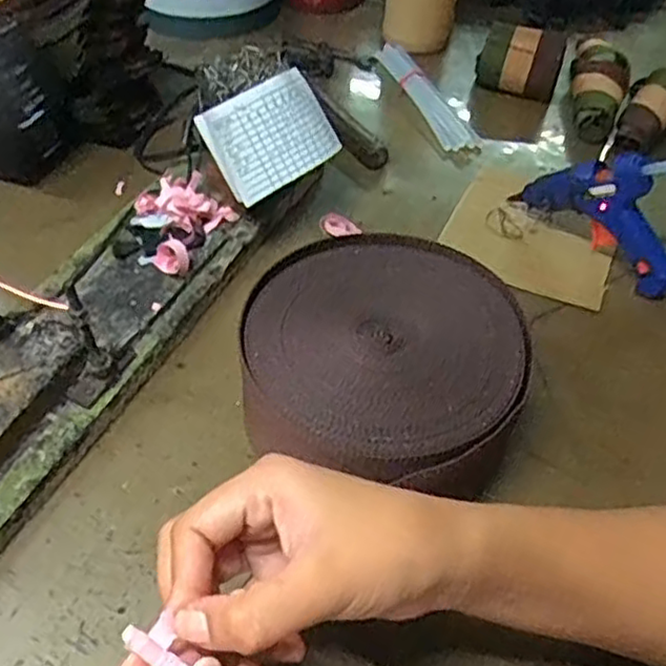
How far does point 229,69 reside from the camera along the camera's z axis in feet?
1.684

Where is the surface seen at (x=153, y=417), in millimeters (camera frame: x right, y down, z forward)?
(-115, 54, 455)

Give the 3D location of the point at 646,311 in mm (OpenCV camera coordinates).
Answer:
(234, -16, 527)

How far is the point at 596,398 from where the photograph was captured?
1.577 feet

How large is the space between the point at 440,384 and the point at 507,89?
1.524ft

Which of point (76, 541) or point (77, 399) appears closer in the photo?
point (76, 541)

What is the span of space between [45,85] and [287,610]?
505 millimetres

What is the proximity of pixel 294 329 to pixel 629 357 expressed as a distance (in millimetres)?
255

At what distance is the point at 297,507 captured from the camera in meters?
0.262

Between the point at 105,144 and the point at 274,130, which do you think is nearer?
the point at 274,130

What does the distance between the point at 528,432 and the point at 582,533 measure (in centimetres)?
15.4

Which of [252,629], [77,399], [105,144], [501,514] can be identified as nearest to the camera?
[252,629]

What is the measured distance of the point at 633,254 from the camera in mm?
550

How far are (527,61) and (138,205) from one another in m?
0.414

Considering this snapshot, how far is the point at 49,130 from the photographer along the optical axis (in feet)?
1.975

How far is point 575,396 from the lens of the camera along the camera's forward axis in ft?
1.580

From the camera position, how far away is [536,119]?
0.726 m

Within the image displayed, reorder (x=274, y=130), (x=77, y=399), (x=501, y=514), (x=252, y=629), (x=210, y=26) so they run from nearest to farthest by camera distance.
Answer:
(x=252, y=629) < (x=501, y=514) < (x=77, y=399) < (x=274, y=130) < (x=210, y=26)

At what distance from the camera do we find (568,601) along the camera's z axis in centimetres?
29.7

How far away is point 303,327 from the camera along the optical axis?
0.402m

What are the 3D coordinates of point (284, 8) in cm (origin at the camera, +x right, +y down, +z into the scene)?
(-5.9, -39.3, 85.8)

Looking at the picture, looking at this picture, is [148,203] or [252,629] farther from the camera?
[148,203]

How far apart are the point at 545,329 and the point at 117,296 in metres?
0.310
